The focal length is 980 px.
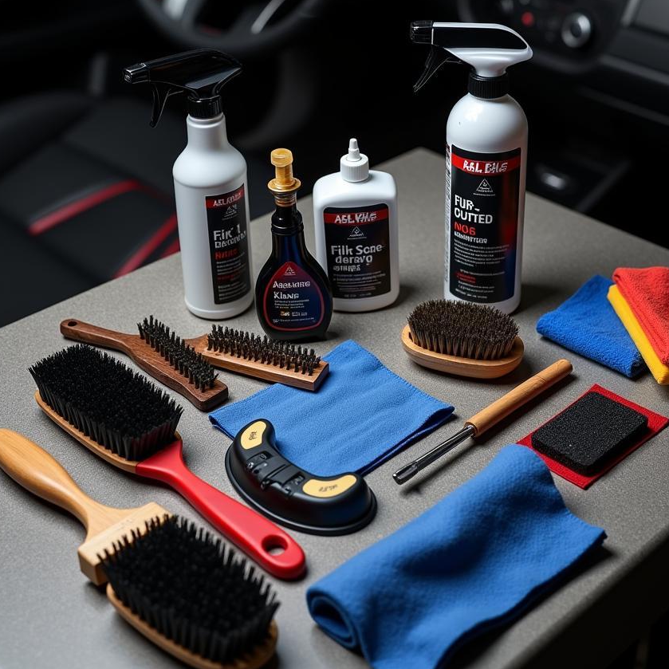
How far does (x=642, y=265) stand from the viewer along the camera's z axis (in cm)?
103

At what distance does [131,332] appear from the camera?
95cm

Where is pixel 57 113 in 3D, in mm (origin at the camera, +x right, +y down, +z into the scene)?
(-431, -343, 1532)

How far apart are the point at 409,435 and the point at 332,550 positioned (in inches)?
5.5

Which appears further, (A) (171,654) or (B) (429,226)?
(B) (429,226)

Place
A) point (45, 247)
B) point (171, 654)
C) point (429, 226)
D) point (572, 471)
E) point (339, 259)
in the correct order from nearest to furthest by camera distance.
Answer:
point (171, 654) < point (572, 471) < point (339, 259) < point (429, 226) < point (45, 247)

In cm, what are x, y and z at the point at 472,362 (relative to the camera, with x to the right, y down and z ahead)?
(12, 2, 86)

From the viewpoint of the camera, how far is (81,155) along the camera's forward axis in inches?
56.8

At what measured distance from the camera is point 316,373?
2.84ft

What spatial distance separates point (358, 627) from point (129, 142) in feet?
3.27

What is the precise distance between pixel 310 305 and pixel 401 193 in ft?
1.04

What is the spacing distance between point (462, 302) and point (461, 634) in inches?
14.9

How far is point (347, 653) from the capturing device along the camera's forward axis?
2.08 ft

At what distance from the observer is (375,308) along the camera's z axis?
97 cm

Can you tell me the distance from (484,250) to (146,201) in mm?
582

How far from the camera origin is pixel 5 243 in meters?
1.33

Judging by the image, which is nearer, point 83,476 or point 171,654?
point 171,654

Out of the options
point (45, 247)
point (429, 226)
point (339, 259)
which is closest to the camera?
point (339, 259)

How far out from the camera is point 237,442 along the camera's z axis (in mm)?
764

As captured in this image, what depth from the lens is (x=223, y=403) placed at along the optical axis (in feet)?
2.82

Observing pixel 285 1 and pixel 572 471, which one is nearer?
pixel 572 471

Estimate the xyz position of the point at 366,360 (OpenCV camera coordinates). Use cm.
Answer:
(3, 2, 89)
